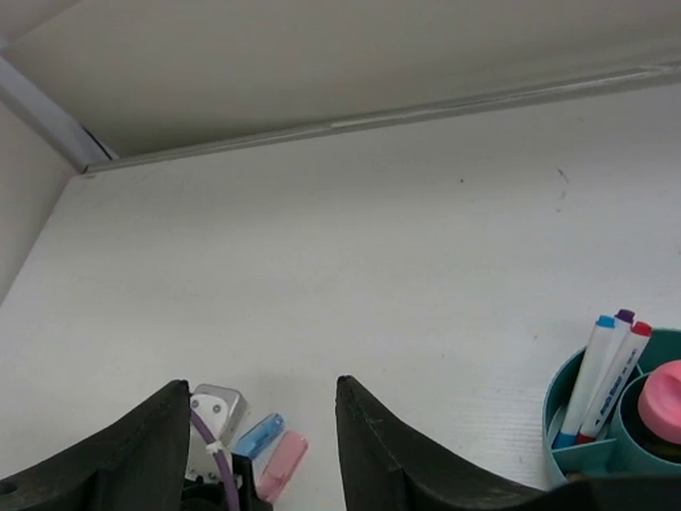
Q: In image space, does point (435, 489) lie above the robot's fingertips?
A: nope
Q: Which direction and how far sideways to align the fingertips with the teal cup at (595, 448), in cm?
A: right: 21.9 centimeters
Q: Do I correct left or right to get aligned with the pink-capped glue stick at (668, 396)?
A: right
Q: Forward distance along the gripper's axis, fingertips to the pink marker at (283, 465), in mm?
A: 141 millimeters
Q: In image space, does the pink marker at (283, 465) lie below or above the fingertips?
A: below
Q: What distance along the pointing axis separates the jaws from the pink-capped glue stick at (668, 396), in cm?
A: 7.3 centimeters
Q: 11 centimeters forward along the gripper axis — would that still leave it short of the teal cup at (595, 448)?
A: nope
